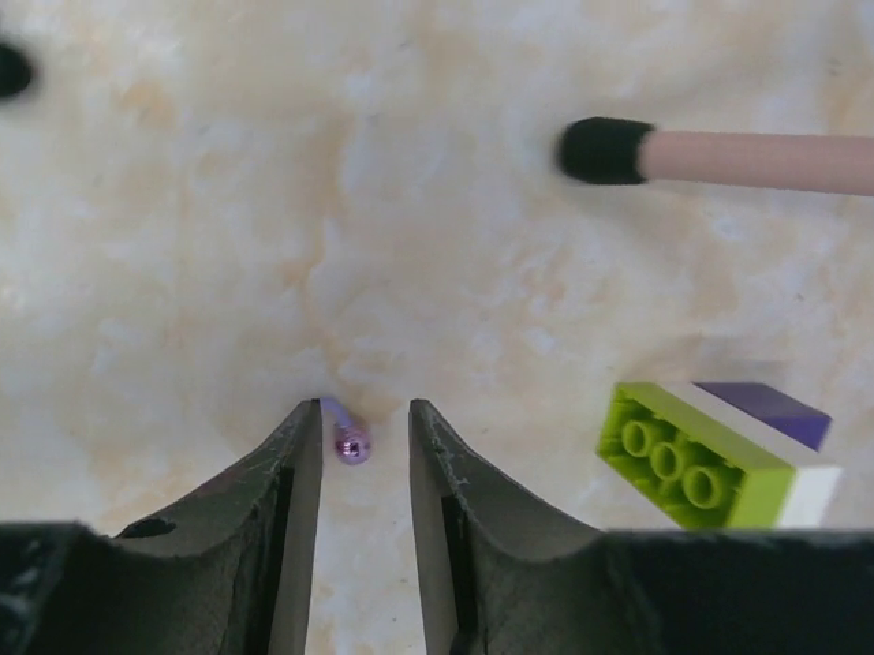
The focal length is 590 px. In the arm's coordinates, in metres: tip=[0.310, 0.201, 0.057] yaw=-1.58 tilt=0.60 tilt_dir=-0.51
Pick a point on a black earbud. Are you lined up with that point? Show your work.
Black earbud: pixel (4, 64)
Going straight down, the gripper lands at: (324, 349)
Offset right in the picture: about -0.074 m
Offset up in the picture: about 0.081 m
Picture right, in the arm's axes = (cos(yaw), sin(yaw)) = (cos(-1.58), sin(-1.58)) = (-0.009, -1.000)
Picture up, in the arm's axes = (-sin(yaw), cos(yaw)) = (1.000, -0.009)
Move = offset right * picture right + offset up * picture up = -0.074 * (-0.009, -1.000) + 0.081 * (1.000, -0.009) = (0.082, 0.073) m
New position = tip + move = (0.310, 0.201) + (0.082, 0.073) = (0.392, 0.274) m
Length of the move = sqrt(0.082^2 + 0.073^2) = 0.110 m
Lined up (within 0.02 m)? 0.110 >= 0.02, so no
